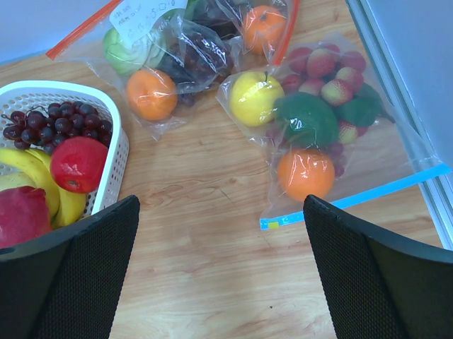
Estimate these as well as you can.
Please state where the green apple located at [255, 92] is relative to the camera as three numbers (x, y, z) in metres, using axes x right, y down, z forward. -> (0.044, -0.103, 0.371)
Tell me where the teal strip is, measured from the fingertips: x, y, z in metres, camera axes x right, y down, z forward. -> (0.296, -0.018, 0.220)
